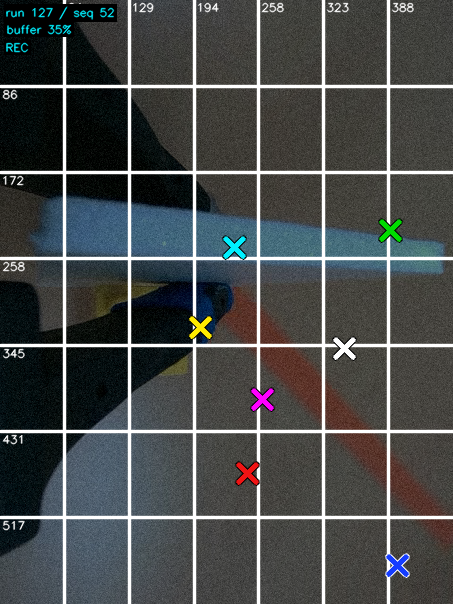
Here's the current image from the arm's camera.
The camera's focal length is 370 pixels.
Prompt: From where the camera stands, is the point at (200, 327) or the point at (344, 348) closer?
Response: The point at (200, 327).

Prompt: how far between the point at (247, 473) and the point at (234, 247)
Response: 0.17 meters.

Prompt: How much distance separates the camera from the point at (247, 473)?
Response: 0.21 meters.

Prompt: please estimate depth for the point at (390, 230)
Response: 0.24 meters.

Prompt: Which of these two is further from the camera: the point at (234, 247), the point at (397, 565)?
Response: The point at (397, 565).

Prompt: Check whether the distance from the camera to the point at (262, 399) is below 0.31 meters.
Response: Yes.

